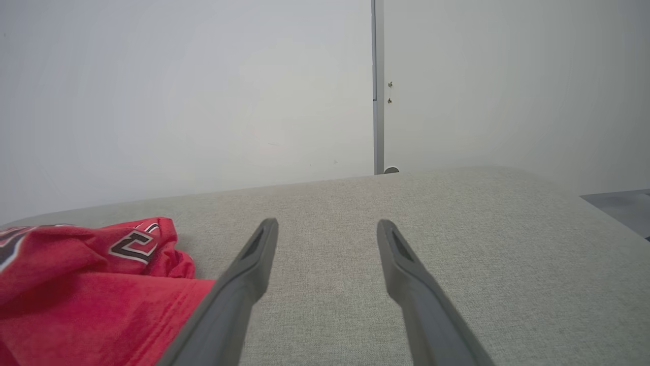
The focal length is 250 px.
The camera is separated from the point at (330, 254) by twenty-six centimetres.
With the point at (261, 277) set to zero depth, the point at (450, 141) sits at sixty centimetres.
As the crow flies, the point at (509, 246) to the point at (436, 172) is nineteen centimetres.
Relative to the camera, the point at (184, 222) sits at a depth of thirty-five centimetres.
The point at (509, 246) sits twenty-five centimetres from the camera.
